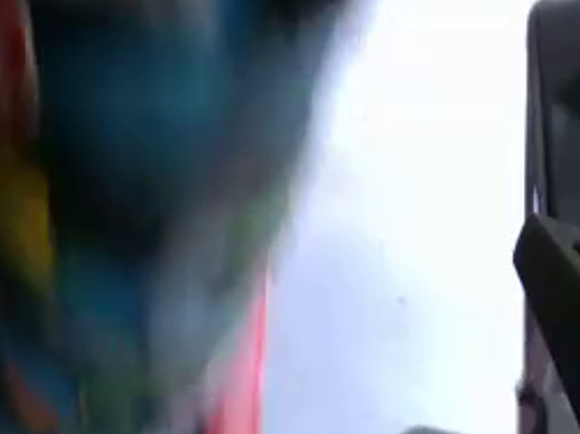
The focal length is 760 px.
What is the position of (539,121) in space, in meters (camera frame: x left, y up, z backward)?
(-0.146, 0.056, -0.492)

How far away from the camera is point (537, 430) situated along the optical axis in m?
0.409

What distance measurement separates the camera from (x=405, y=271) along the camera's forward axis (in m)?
1.373

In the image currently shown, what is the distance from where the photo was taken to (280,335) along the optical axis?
124.5cm

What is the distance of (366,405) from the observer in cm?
121.5

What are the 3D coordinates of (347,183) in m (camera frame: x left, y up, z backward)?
(-0.101, 0.057, -1.454)

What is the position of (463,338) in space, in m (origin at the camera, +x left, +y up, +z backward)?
(-0.283, -0.207, -1.324)

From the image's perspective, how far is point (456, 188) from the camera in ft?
4.916

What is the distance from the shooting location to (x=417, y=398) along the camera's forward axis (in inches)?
48.84

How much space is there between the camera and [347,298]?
1.316 metres

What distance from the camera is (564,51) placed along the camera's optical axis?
1.677 ft

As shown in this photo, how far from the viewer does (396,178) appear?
4.868 ft
